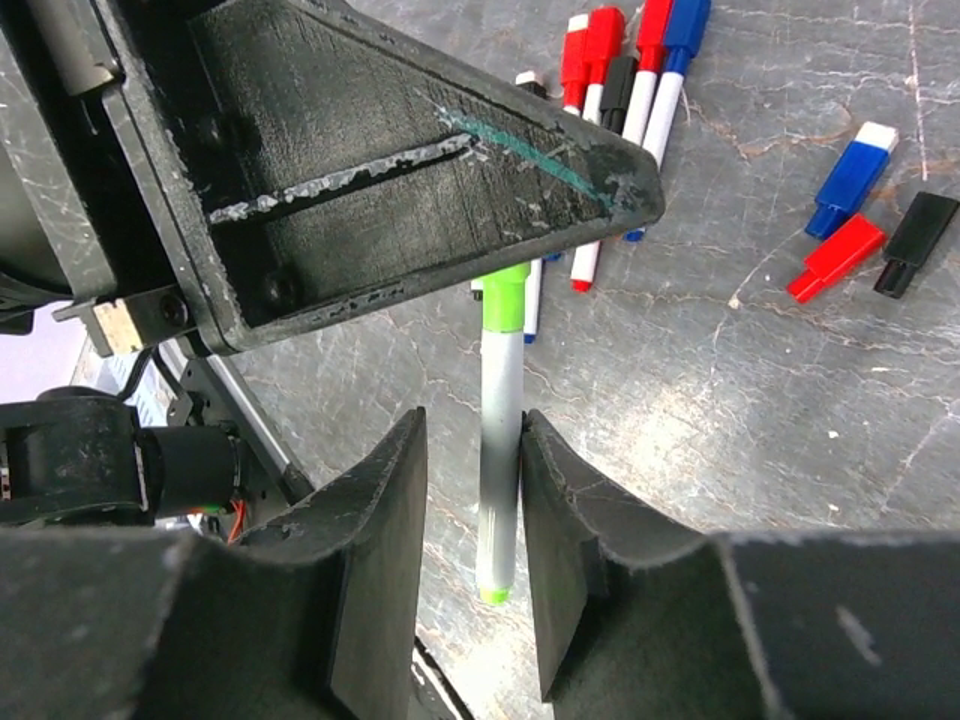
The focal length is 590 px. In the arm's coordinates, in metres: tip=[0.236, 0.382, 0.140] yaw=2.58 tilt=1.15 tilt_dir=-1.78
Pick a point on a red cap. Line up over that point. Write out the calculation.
Red cap: pixel (858, 239)
Going straight down, the gripper lands at: (652, 433)
Gap right in the picture ≈ 0.081 m
Gap up in the picture ≈ 0.064 m
Picture right, in the arm's axes = (cos(yaw), sin(yaw)) = (cos(2.58), sin(2.58)) = (-0.846, 0.533)
Picture up, in the arm's axes = (-sin(yaw), cos(yaw)) = (-0.533, -0.846)
Move = gap right · picture right + gap up · picture up = 0.081 · (-0.846, 0.533) + 0.064 · (-0.533, -0.846) = (-0.103, -0.011) m
Target = tip + move = (0.236, 0.382) + (-0.103, -0.011) = (0.133, 0.371) m
Length of the move = √((-0.103)² + (-0.011)²) = 0.104 m
Lined up to begin with (within 0.02 m)? 0.104 ≥ 0.02, so no
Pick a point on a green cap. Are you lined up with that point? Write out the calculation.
Green cap: pixel (504, 284)
Going straight down, the gripper lands at: (652, 433)
Gap right in the picture ≈ 0.027 m (measured parallel to the ground, though from here the point appears left of the landing spot)
Gap up in the picture ≈ 0.027 m
Picture right, in the arm's axes = (cos(yaw), sin(yaw)) = (cos(2.58), sin(2.58)) = (-0.846, 0.533)
Picture up, in the arm's axes = (-sin(yaw), cos(yaw)) = (-0.533, -0.846)
Move = gap right · picture right + gap up · picture up = 0.027 · (-0.846, 0.533) + 0.027 · (-0.533, -0.846) = (-0.037, -0.008) m
Target = tip + move = (0.236, 0.382) + (-0.037, -0.008) = (0.199, 0.374) m
Length of the move = √((-0.037)² + (-0.008)²) = 0.038 m
Lined up (within 0.02 m)? 0.038 ≥ 0.02, so no
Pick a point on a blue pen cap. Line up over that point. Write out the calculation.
Blue pen cap: pixel (864, 158)
Going straight down, the gripper lands at: (652, 433)
Gap right in the picture ≈ 0.085 m
Gap up in the picture ≈ 0.092 m
Picture right, in the arm's axes = (cos(yaw), sin(yaw)) = (cos(2.58), sin(2.58)) = (-0.846, 0.533)
Picture up, in the arm's axes = (-sin(yaw), cos(yaw)) = (-0.533, -0.846)
Move = gap right · picture right + gap up · picture up = 0.085 · (-0.846, 0.533) + 0.092 · (-0.533, -0.846) = (-0.121, -0.033) m
Target = tip + move = (0.236, 0.382) + (-0.121, -0.033) = (0.115, 0.349) m
Length of the move = √((-0.121)² + (-0.033)²) = 0.125 m
Lined up to begin with (within 0.02 m)? 0.125 ≥ 0.02, so no
